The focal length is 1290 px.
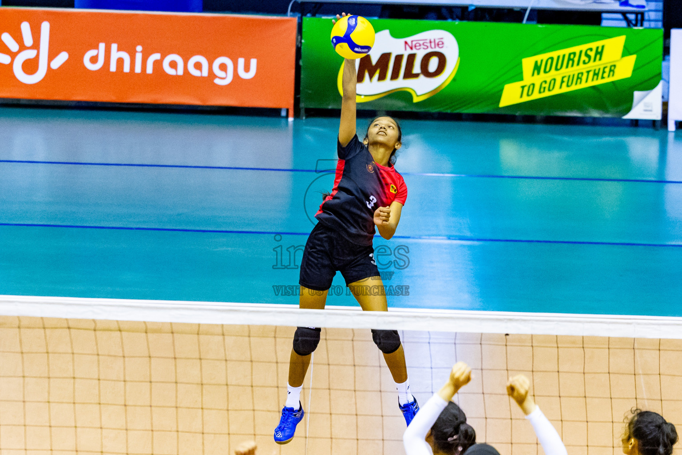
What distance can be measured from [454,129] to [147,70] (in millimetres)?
5884

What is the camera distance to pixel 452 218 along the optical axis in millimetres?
14461

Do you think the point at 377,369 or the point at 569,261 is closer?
the point at 377,369

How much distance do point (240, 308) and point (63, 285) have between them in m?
4.88

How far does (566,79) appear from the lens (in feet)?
80.6

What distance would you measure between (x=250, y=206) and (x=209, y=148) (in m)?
5.33

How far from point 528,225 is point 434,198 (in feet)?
6.03

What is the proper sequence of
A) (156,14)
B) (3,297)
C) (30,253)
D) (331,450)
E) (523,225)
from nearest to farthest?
(3,297), (331,450), (30,253), (523,225), (156,14)

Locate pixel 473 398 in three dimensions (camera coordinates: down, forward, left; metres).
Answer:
(1.04, 7.88, -0.81)

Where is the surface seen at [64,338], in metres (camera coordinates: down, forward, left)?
(0.75, 8.69, 1.86)

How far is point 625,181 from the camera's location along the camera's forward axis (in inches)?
690

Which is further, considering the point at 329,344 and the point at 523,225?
the point at 523,225

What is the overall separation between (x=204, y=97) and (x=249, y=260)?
13.2 meters

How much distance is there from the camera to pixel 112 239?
496 inches

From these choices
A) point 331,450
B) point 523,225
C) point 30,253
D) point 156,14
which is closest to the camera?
point 331,450

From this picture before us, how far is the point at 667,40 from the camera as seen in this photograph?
27.8 m

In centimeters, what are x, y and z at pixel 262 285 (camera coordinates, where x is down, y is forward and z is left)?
(49, 1085, 66)

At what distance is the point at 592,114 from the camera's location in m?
25.0

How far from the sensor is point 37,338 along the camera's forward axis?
28.5ft

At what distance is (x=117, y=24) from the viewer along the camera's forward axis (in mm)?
23937

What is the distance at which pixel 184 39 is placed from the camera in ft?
79.0

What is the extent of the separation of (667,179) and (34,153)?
885 centimetres

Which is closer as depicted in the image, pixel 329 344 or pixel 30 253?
pixel 329 344
